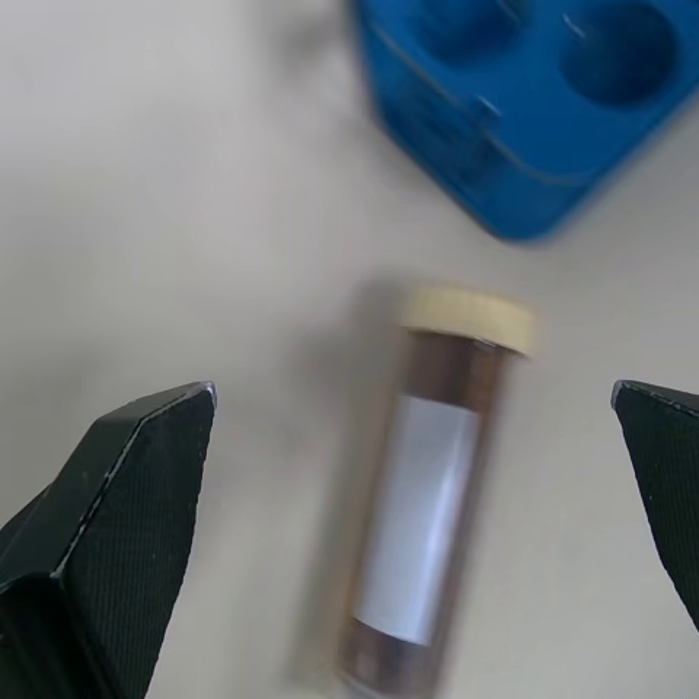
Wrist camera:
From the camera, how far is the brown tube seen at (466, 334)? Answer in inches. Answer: 5.6 inches
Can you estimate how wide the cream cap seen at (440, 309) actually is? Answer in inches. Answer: 0.5 inches
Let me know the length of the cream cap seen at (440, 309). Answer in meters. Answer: 0.033 meters
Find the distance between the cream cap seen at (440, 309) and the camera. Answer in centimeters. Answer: 14.7 centimeters
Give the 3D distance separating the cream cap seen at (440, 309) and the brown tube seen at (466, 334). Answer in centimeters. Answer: 1.0 centimeters
